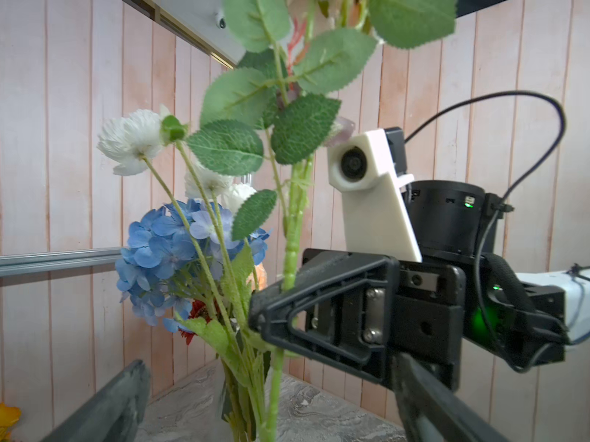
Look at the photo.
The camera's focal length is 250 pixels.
distance camera point column 56, row 208
Tell me briefly.
Answer:
It's 46.0 centimetres away.
Please tell me the depth of point column 9, row 400 as seen from the camera. Tell me briefly.
Answer:
Its depth is about 39.7 centimetres.
From where this photo was taken, how far away is point column 465, row 158? Tell me briefly.
Answer:
64.1 centimetres.
Is the separation between point column 340, row 145 and the camera under 35 centimetres? Write 1 for yes and 0 for no.
Answer:
1
Is point column 173, row 120 out past 40 centimetres from the camera? Write 1 for yes and 0 for no.
Answer:
0
Is point column 381, row 202 or point column 150, row 227 the nearer one? Tell me briefly.
Answer:
Point column 381, row 202 is in front.
I need the actual distance from point column 173, row 120 to point column 9, row 400, not the on-screen one. Tell me briefly.
Answer:
Estimated: 62.6 centimetres.
